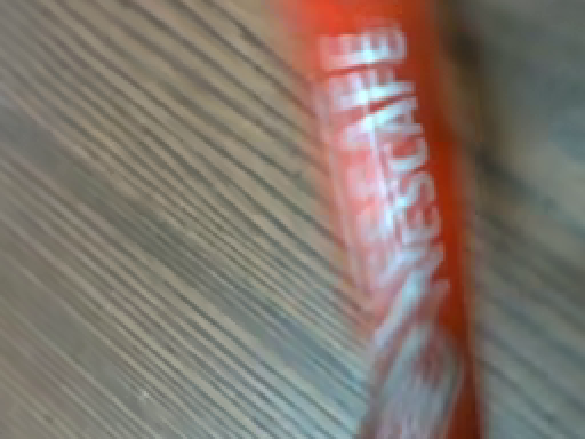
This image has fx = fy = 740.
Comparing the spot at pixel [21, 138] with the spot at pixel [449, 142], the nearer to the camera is the spot at pixel [449, 142].
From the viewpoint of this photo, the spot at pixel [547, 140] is fourteen centimetres away.
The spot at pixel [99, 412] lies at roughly twenty-one centimetres from the camera.
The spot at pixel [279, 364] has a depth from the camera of eighteen centimetres.
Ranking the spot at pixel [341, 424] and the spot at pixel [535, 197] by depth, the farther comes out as the spot at pixel [341, 424].
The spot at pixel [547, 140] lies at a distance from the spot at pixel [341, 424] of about eight centimetres.
